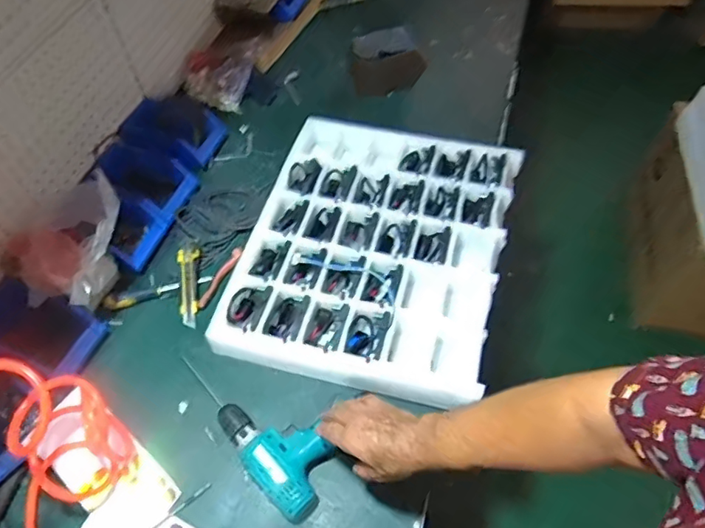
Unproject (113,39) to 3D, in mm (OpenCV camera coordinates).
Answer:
(-463, -435, 1005)

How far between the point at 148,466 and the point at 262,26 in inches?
41.57

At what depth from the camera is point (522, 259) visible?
1860 mm

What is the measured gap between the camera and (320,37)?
1429mm

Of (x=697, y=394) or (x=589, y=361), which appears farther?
(x=589, y=361)

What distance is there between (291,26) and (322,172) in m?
0.553

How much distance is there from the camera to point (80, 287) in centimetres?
79.6

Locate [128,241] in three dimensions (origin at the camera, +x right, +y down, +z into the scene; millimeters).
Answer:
(-423, -43, 983)

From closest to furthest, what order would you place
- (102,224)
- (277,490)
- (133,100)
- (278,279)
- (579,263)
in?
(277,490), (102,224), (278,279), (133,100), (579,263)

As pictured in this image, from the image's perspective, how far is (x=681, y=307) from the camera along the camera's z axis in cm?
167.6

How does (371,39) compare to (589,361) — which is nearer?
(371,39)

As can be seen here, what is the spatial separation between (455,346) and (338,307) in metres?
0.197

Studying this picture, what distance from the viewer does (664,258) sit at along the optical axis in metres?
1.639

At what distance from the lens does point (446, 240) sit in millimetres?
940

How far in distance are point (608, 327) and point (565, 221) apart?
405 mm

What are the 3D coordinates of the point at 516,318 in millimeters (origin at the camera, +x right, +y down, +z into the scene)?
(603, 203, 1962)

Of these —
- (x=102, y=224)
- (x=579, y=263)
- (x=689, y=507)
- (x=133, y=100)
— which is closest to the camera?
(x=689, y=507)

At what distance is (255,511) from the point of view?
74.3 centimetres

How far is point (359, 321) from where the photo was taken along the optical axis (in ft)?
2.892

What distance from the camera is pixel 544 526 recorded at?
126.8cm

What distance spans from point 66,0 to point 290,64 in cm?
57.2

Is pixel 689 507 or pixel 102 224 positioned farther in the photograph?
pixel 102 224

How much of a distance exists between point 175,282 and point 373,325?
1.227 ft
